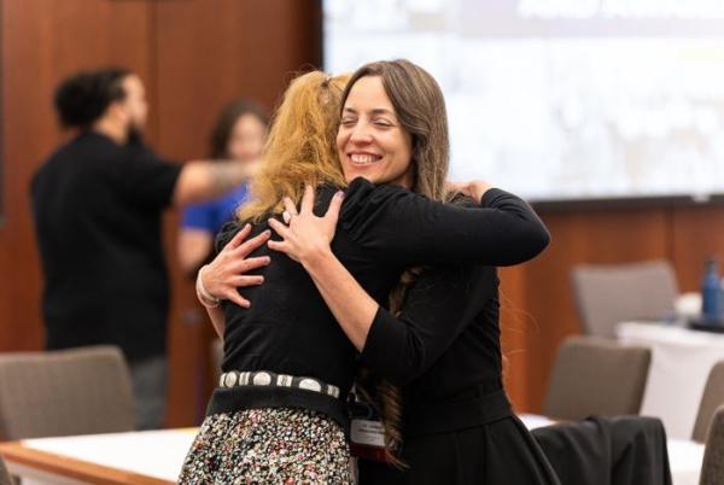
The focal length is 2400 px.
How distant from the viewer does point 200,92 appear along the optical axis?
11.1 metres

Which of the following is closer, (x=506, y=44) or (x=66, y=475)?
(x=66, y=475)

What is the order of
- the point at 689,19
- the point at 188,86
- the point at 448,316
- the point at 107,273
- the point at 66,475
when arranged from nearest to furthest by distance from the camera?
the point at 448,316 < the point at 66,475 < the point at 107,273 < the point at 188,86 < the point at 689,19

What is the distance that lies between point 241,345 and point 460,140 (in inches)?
297

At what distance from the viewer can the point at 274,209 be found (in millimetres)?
4403

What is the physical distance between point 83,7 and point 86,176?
2259mm

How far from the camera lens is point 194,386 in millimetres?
11028

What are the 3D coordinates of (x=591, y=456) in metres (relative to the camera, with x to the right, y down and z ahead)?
(0.48, 0.45, 5.07)

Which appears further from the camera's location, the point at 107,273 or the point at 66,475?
the point at 107,273

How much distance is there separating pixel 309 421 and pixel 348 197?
415 millimetres

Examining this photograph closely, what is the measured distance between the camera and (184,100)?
1101cm

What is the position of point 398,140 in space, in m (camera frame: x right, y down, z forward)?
(0.07, -0.19, 4.36)

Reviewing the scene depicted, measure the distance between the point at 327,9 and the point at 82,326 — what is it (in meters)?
3.07

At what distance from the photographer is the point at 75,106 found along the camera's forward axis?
872 cm

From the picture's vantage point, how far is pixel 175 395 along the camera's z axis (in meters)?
10.9

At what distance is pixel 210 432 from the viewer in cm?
422

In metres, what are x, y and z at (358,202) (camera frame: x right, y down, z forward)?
(-0.01, -0.07, 4.21)

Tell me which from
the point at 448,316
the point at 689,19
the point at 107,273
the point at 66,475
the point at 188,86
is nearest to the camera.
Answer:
the point at 448,316

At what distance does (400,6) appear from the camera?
11471 millimetres

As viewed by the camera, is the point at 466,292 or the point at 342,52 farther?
the point at 342,52

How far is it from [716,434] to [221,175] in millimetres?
4580

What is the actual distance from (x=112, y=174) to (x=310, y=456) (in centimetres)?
447

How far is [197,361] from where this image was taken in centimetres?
1103
